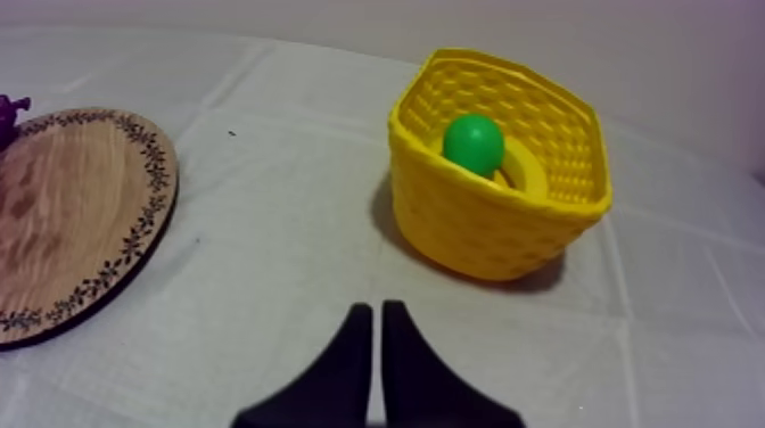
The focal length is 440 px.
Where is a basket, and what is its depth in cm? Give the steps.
Location: (478, 233)
Opposite edges: (390, 114), (590, 226)
Apparent size = √((590 - 390)² + (226 - 114)²) = 229 px
Actual size ≈ 16.2 cm
Depth = focal length · actual size / apparent size = 440 · 16.2 / 229 = 31.1 cm
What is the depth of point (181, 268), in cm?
30.4
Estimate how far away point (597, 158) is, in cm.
36.1
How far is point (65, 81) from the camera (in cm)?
45.2
